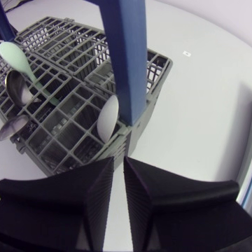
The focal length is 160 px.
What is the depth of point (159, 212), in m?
0.04
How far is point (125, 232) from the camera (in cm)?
17.3
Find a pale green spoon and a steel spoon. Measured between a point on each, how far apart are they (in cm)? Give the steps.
Pale green spoon: pixel (16, 57), depth ≈ 10.8 cm
Steel spoon: pixel (107, 115), depth ≈ 9.5 cm
Difference in the image plane ≈ 9.6 cm
Depth difference = 10.8 − 9.5 = 1.3 cm
Distance = √(difference in the image plane² + depth difference²) = √(9.6² + 1.3²) = 9.7 cm
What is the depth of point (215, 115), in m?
0.25
